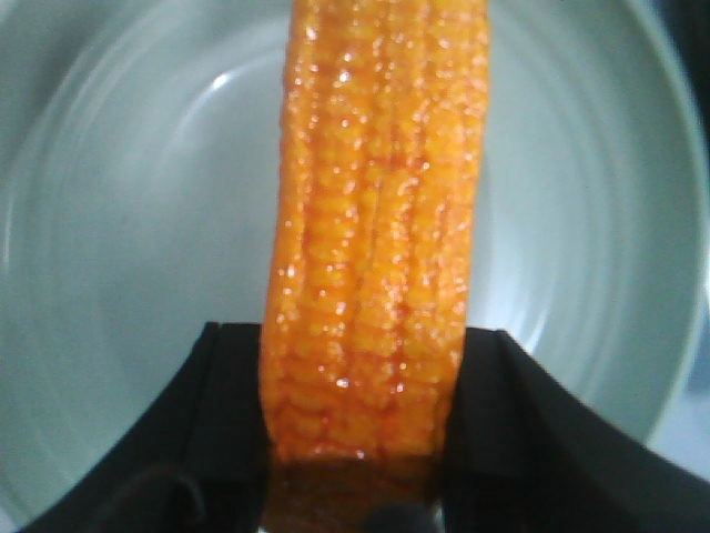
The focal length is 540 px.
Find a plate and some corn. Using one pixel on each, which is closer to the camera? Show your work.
Plate: at (139, 185), depth ~ 15.5 cm
Corn: at (385, 78), depth ~ 9.1 cm
Depths: 9.1 < 15.5
Answer: corn
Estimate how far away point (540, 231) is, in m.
0.17
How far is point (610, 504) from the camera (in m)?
0.07
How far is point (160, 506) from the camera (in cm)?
7.0
